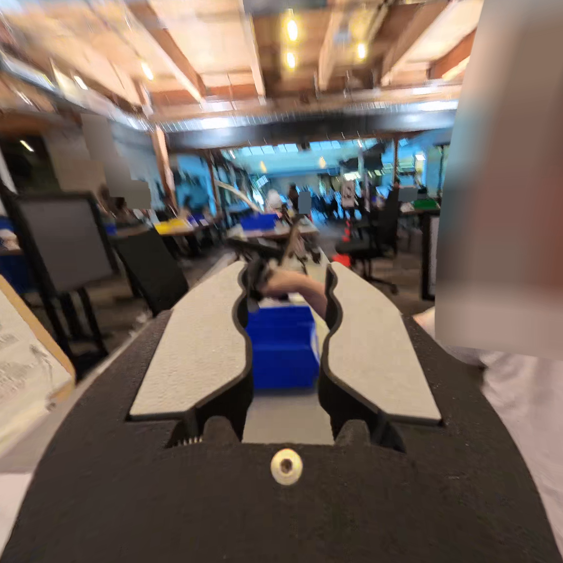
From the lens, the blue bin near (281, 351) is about 516 mm away.
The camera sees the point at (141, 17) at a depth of 3103 mm.
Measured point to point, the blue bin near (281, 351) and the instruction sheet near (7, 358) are 390 mm apart.
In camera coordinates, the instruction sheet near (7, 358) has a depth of 353 mm.
